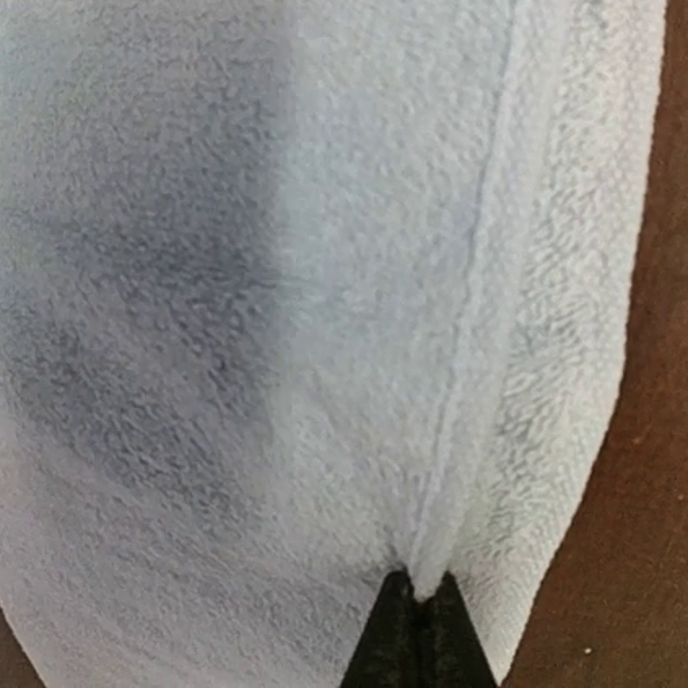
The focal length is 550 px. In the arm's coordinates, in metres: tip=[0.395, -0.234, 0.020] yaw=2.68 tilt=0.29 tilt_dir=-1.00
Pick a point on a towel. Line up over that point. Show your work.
Towel: pixel (264, 191)
Going straight down, the gripper lands at: (428, 573)
Offset right in the picture ≈ -0.026 m
Offset up in the picture ≈ 0.073 m
Picture right, in the arm's axes = (cos(yaw), sin(yaw)) = (cos(2.68), sin(2.68)) = (-0.895, 0.445)
Picture up, in the arm's axes = (-sin(yaw), cos(yaw)) = (-0.445, -0.895)
Move = offset right * picture right + offset up * picture up = -0.026 * (-0.895, 0.445) + 0.073 * (-0.445, -0.895) = (-0.009, -0.077) m
Goal = tip + move = (0.395, -0.234) + (-0.009, -0.077) = (0.386, -0.311) m
Distance to move = sqrt((-0.009)^2 + (-0.077)^2) = 0.078 m
Lined up already (within 0.02 m)? 0.078 >= 0.02, so no
